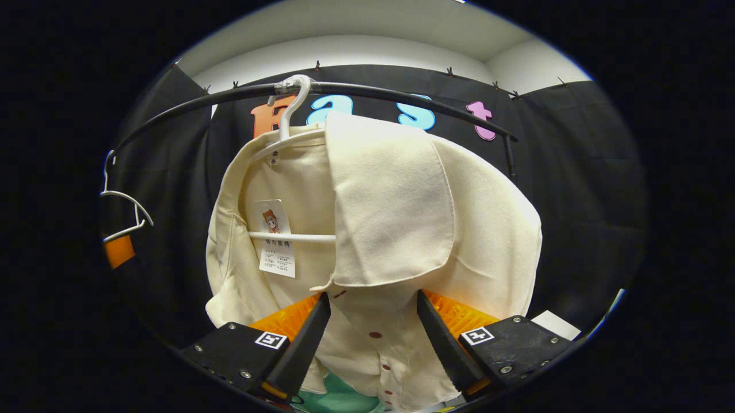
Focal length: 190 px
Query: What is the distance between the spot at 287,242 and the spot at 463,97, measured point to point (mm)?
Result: 1172 mm.
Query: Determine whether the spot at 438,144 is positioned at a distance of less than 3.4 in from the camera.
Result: No.
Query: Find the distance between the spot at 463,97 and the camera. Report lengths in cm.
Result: 76.1 cm.
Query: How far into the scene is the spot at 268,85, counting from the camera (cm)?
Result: 12.4 cm.
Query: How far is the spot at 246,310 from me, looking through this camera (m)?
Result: 0.167 m.
